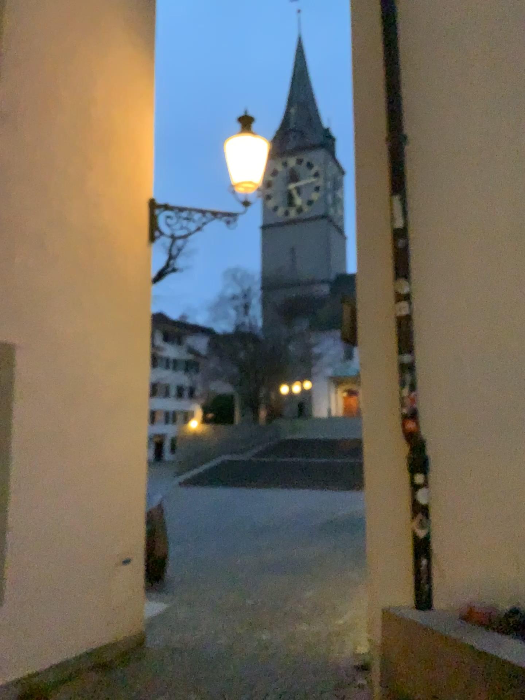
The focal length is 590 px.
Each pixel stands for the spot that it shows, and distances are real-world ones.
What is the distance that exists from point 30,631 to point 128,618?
107 cm

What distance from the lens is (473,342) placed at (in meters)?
3.56

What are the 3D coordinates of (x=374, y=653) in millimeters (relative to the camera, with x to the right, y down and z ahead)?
(665, 1827, 3473)

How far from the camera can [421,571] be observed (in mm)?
3605

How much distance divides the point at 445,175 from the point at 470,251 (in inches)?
21.0

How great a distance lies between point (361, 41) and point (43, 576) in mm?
4313

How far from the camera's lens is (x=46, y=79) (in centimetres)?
447

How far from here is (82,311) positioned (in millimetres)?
4711

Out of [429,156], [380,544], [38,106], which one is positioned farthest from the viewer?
[38,106]

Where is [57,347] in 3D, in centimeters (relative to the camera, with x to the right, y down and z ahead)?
(-151, 4, 439)

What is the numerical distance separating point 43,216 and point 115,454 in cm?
201

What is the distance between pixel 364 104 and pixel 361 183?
557mm

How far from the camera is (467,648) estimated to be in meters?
2.88

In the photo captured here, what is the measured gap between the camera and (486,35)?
12.3ft

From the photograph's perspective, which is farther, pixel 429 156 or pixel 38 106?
pixel 38 106

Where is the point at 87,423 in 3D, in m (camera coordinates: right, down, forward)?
(-1.37, 0.64, 4.67)

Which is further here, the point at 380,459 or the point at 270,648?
the point at 270,648

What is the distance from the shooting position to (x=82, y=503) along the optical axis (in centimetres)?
455

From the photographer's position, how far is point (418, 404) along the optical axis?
369 cm

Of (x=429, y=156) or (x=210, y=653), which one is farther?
(x=210, y=653)

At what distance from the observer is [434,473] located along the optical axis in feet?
11.7

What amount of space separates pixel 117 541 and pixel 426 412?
284 centimetres

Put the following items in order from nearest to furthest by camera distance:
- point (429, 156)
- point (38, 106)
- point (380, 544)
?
point (380, 544)
point (429, 156)
point (38, 106)
